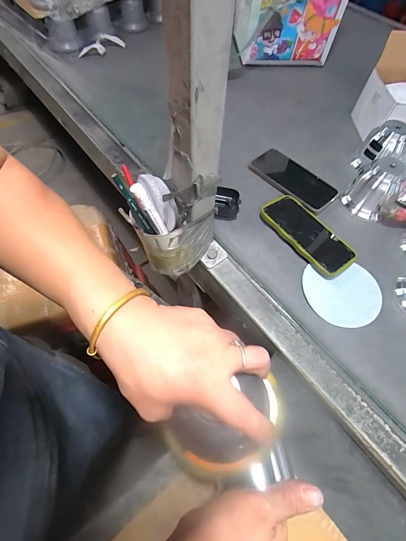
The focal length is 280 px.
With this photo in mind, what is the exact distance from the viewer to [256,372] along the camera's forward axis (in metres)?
0.214

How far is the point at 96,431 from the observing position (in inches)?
18.68

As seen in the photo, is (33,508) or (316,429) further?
(316,429)

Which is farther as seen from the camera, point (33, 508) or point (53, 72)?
point (53, 72)

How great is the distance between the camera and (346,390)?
1.151 ft

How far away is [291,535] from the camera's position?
28.4 centimetres

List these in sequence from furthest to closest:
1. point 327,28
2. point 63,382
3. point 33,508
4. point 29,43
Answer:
point 29,43, point 327,28, point 63,382, point 33,508

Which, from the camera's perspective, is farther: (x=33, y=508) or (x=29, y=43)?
(x=29, y=43)

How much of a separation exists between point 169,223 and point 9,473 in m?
0.285

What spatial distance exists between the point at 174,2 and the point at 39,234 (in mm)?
195

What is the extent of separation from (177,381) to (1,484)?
5.91 inches

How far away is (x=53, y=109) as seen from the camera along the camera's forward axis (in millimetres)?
737

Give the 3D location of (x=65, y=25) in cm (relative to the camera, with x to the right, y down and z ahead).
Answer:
(-36.0, -64.2, 73.2)

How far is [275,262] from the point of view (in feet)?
1.453

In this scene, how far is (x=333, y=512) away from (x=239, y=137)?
617mm

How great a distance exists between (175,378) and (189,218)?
23.0 centimetres

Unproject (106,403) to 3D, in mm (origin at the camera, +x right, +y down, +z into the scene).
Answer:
(-184, 253, 533)

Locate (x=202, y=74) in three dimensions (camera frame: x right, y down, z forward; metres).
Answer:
(0.000, -0.156, 0.221)

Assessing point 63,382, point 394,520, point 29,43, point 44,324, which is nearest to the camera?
point 394,520

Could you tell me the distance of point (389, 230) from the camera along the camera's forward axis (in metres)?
0.494

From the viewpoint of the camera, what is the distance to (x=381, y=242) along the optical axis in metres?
0.486

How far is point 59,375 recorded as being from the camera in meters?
0.383

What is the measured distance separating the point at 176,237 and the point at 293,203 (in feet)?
0.796
